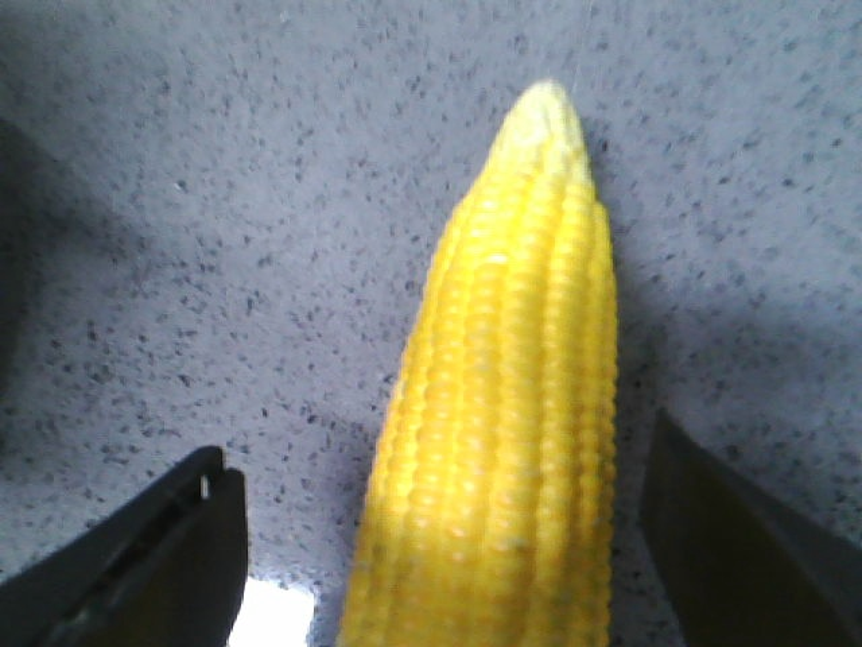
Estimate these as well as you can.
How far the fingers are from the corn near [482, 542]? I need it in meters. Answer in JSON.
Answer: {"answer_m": 0.011}
